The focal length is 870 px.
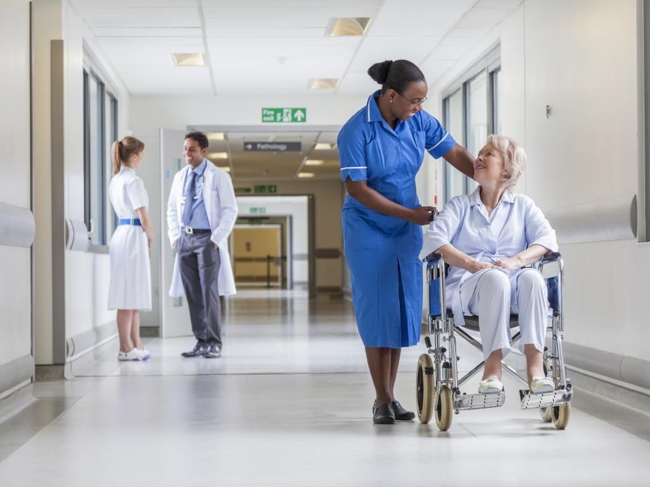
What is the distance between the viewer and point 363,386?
188 inches

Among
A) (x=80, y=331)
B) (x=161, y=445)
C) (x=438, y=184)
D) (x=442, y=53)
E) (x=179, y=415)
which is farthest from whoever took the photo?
(x=438, y=184)

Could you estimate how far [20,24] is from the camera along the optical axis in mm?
4419

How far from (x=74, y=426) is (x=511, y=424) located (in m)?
1.82

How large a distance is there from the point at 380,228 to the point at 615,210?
4.37 ft

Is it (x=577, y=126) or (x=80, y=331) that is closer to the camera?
(x=577, y=126)

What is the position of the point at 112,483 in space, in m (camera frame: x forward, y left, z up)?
(2.60, 0.64, -0.72)

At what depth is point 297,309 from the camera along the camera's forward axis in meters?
13.8

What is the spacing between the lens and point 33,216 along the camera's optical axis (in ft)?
14.9

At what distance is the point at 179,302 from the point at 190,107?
2363 mm

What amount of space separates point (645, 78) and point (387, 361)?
5.81ft

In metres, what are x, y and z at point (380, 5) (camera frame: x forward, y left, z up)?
(6.11, -0.39, 1.69)

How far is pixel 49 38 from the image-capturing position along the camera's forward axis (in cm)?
557

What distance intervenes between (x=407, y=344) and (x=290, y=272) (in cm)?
2172

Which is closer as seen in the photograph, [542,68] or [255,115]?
[542,68]

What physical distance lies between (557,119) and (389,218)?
2097mm

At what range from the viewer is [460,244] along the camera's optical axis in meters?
3.52

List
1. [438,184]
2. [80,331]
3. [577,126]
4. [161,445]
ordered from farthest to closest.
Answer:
[438,184] → [80,331] → [577,126] → [161,445]

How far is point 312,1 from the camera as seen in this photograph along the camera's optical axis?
238 inches

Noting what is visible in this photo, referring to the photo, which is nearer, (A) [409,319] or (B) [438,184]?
(A) [409,319]

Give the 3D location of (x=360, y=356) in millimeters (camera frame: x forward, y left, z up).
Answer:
(6510, -267, -851)

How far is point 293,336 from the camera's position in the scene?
8.52 m

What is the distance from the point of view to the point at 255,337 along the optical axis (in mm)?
8453
